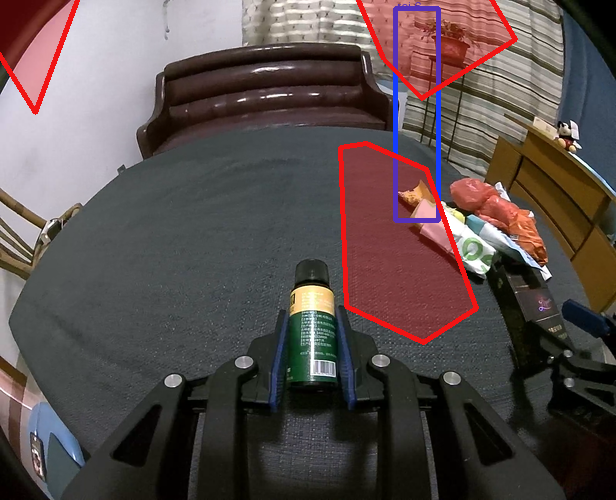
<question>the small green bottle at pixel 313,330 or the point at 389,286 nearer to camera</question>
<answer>small green bottle at pixel 313,330</answer>
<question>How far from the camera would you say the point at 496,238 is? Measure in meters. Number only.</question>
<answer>0.154</answer>
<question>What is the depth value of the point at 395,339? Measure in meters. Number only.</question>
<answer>0.129</answer>
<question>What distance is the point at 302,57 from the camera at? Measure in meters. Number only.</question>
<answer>1.402</answer>
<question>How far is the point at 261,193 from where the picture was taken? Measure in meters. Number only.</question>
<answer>0.242</answer>
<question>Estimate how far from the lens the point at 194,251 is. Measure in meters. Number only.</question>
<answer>0.181</answer>
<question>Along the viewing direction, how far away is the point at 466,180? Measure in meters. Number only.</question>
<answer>0.197</answer>
